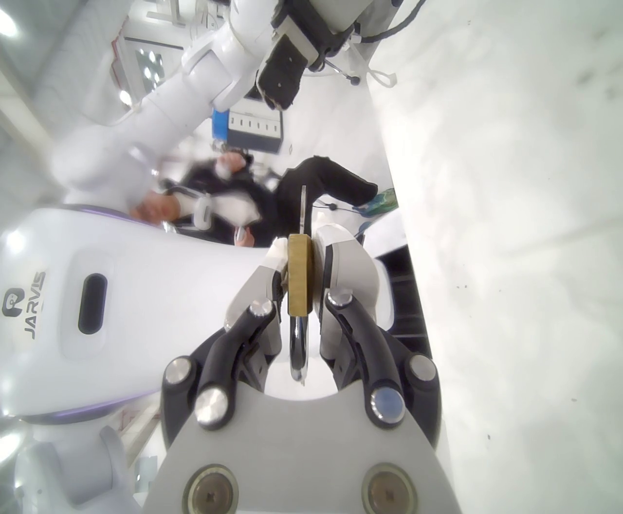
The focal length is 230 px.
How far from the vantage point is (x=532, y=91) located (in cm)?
18.9

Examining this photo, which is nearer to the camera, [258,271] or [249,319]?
[249,319]

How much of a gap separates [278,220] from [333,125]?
4.611 feet

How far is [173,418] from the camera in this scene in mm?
61

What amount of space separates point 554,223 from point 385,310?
0.288 meters

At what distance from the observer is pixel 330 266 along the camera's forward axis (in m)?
0.087

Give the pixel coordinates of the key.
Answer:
(303, 209)

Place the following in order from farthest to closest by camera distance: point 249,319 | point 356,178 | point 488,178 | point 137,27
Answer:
point 137,27 → point 356,178 → point 488,178 → point 249,319

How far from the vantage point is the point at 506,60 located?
0.682 feet

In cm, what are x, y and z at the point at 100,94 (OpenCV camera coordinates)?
(-320.7, -239.5, 335.5)

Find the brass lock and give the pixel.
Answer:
[297,280]

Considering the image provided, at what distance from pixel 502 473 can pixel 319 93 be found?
2.843 meters

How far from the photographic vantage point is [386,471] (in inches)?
1.88

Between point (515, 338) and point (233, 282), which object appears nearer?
point (515, 338)

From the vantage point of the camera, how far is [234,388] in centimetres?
6.2

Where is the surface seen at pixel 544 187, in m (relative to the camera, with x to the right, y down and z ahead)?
(0.199, -0.052, 0.184)

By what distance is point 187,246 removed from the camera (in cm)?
35.6

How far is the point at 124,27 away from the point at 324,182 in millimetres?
5400

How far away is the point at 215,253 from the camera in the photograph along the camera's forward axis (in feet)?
1.243
